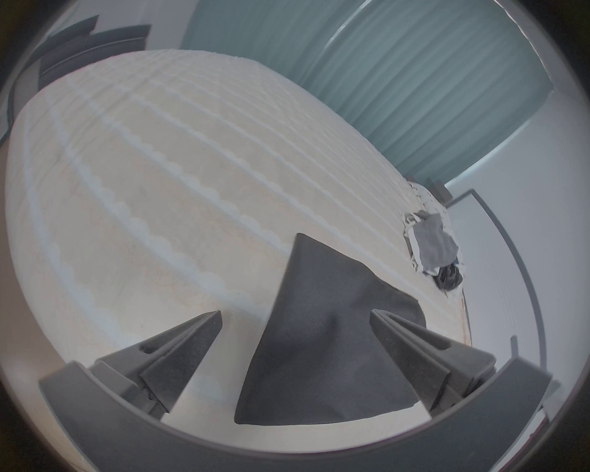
Work out whether the point at <196, 288> or the point at <205, 205> is the more distant one.
=> the point at <205, 205>
Compute the depth of the point at <239, 171> in camera coordinates.
=> 20.3 cm
Need to know how much deeper the point at <399, 250> is than the point at <228, 336>.
=> 24.4 cm
Between the point at <436, 235> and the point at <297, 197>, which is at greater depth?
=> the point at <436, 235>
The point at <436, 235> to the point at <196, 288>, how far?
=> 56.0 cm
In three-dimensional space, how far apart are the point at <399, 250> and the point at <228, 336>?
=> 40.4 cm
